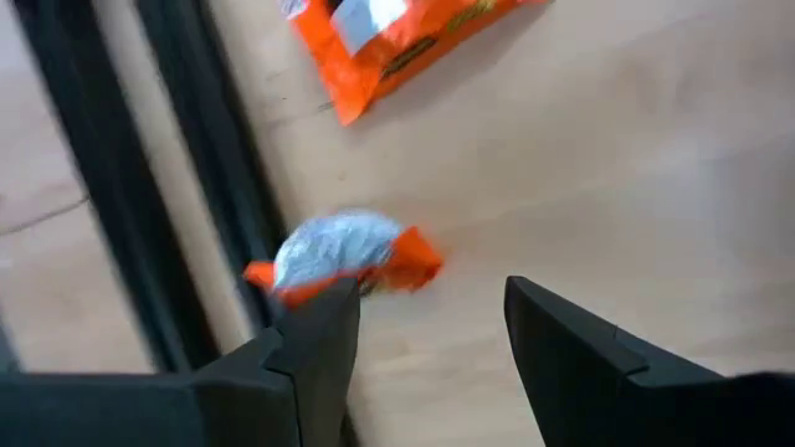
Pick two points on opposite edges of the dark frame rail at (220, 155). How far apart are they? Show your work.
True span: about 2.5 cm
Edges: (194, 165), (255, 144)
Apparent span = sqrt((255 - 194)^2 + (165 - 144)^2) = 65 px
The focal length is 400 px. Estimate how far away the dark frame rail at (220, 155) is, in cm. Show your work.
Depth = focal length * true span / apparent span = 400 * 2.5 / 65 = 15.4 cm
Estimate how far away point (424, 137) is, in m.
0.149
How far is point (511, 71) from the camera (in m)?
0.138
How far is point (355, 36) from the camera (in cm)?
13.7
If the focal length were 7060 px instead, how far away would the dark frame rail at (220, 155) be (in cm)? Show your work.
Depth = focal length * true span / apparent span = 7060 * 2.5 / 65 = 271.5 cm
